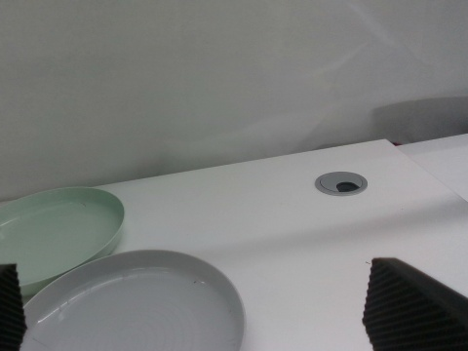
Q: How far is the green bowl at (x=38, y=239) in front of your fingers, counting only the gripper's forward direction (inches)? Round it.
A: 14 inches
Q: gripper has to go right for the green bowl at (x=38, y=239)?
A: no
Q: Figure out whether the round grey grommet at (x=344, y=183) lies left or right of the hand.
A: right
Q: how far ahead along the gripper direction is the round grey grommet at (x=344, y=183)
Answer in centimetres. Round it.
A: 39 centimetres
